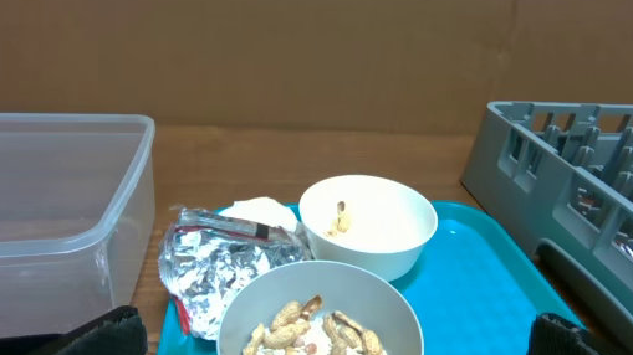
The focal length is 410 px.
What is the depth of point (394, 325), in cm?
26.4
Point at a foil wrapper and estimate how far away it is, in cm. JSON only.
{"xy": [219, 251], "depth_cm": 29.0}
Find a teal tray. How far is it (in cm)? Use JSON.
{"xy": [476, 291], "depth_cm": 34.4}
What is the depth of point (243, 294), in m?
0.258
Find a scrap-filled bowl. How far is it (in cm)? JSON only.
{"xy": [357, 294], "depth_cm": 28.4}
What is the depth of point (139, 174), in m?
0.285
